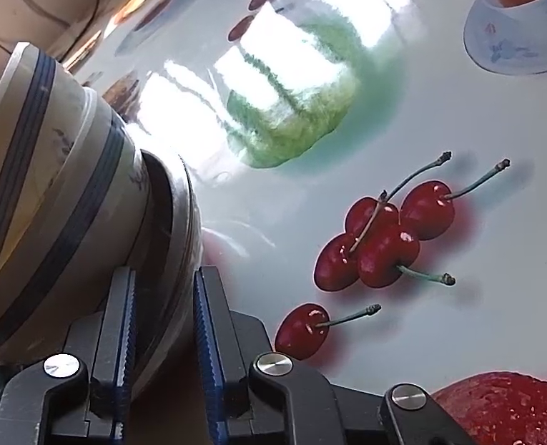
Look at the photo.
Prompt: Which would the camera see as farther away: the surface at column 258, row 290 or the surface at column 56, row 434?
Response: surface at column 258, row 290

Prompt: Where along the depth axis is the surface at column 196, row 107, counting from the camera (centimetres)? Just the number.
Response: 23

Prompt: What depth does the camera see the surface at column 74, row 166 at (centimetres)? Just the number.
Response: 9

